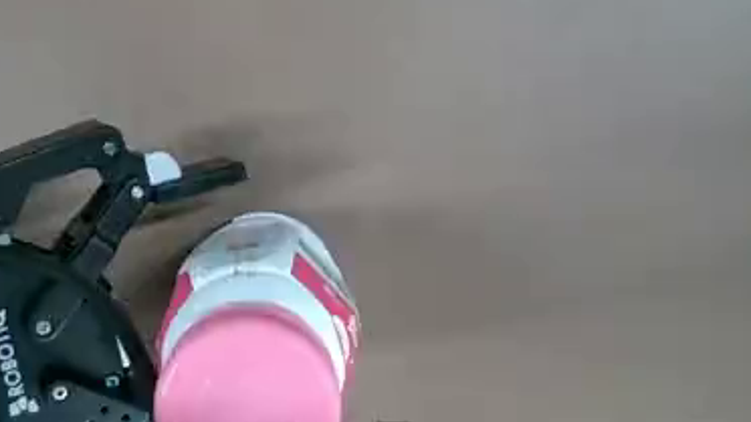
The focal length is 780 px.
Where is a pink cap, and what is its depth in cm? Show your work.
Position in the image: (247, 392)
Opposite edges: (156, 404), (340, 404)
Span in pixels = 340 - 156 = 184 px
True span ≈ 3.7 cm
Distance = focal length · true span / span in pixels = 780 · 3.7 / 184 = 15.7 cm
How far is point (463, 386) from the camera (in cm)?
35.3
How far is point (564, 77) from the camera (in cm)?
34.7
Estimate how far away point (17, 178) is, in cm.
26.5
